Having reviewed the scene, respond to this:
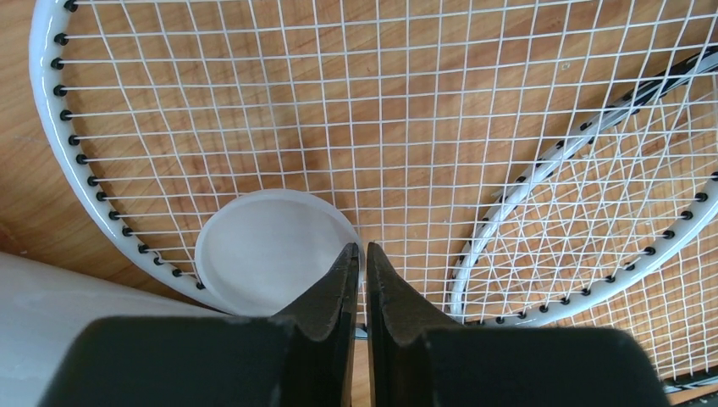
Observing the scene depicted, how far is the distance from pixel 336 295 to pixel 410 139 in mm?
78

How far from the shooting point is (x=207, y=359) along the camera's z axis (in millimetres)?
31

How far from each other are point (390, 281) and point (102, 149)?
122 millimetres

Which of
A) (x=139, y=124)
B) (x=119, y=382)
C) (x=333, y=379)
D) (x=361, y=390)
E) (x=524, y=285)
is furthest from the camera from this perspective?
(x=361, y=390)

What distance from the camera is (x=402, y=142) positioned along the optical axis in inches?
5.79

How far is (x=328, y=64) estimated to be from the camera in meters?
0.131

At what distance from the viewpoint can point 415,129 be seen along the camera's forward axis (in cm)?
14.5

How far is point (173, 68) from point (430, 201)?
0.366 feet

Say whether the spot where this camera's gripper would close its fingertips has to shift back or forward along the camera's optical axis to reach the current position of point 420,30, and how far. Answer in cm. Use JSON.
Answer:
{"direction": "back", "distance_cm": 2.1}

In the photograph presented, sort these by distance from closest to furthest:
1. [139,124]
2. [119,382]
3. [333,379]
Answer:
[119,382] < [333,379] < [139,124]

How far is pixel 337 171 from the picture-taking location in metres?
0.151

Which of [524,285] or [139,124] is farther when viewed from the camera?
[524,285]

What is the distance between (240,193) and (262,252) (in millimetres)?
27

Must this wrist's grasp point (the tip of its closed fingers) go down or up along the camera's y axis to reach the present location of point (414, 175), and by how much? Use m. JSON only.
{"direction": "up", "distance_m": 0.031}

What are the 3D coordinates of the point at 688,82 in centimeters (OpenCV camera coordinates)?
(12.6, -4.8, 14.1)

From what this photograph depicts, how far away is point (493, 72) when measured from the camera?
0.448 ft

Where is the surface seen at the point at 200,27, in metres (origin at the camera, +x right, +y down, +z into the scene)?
(-0.056, -0.061, 0.123)

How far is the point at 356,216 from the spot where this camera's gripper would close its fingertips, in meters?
0.018

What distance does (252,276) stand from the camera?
0.150 meters

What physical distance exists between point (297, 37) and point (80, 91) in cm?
8.0

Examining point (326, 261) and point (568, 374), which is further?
point (326, 261)

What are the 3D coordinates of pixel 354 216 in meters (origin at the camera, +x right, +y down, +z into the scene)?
(-0.005, 0.004, 0.161)

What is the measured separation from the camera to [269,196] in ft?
0.431

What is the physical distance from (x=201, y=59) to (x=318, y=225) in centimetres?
7.1

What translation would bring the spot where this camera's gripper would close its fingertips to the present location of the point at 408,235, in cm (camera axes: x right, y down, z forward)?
(2.1, -0.5, 1.8)

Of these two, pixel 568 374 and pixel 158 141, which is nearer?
pixel 568 374

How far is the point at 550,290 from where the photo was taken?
187mm
